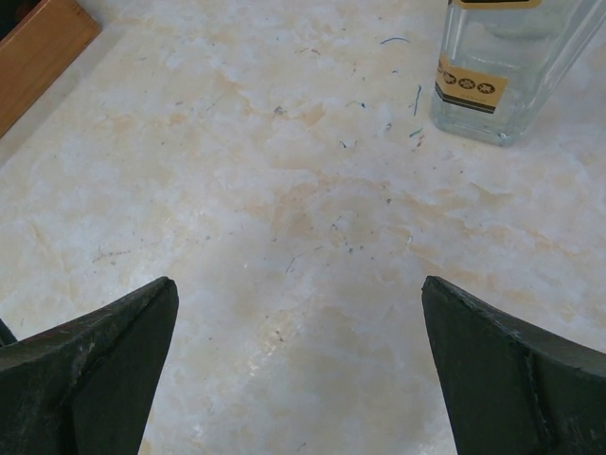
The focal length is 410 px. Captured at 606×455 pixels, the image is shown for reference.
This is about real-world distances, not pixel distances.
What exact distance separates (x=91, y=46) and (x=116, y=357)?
0.362 meters

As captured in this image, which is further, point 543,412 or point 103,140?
point 103,140

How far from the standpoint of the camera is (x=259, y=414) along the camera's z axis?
0.871 ft

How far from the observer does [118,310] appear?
10.7 centimetres

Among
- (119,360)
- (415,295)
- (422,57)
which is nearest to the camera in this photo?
(119,360)

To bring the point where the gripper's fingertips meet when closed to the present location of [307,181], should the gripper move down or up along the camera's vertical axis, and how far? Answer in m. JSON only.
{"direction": "up", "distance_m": 0.055}

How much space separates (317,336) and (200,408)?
93 mm

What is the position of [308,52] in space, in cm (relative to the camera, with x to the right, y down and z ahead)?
(0.4, -13.8, 32.4)

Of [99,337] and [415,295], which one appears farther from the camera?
[415,295]

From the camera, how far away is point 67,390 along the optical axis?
3.19 inches

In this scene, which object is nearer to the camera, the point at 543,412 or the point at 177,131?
the point at 543,412

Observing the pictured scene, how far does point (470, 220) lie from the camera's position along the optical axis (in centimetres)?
26.8

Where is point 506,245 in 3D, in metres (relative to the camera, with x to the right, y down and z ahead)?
(0.131, 0.012, 0.260)

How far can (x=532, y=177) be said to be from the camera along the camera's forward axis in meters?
0.267

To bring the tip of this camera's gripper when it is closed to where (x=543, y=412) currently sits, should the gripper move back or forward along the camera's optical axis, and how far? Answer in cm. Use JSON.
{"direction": "back", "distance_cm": 7.5}

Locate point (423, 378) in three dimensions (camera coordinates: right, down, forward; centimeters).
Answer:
(7.5, 9.4, 25.1)

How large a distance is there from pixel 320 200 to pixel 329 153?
0.120ft

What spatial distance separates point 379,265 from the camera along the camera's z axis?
0.897ft

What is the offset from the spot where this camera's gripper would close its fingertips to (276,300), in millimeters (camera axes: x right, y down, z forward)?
(-17, 28, 133)

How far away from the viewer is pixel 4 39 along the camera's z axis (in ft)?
1.061

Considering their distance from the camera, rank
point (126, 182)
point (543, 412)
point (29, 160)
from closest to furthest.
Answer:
point (543, 412) < point (126, 182) < point (29, 160)

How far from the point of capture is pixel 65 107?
0.360 m

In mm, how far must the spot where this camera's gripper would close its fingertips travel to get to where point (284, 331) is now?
136

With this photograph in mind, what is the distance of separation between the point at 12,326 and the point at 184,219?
0.521 feet

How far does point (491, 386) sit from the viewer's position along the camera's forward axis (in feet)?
0.307

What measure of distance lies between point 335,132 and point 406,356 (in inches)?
6.46

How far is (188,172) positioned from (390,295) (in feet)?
0.583
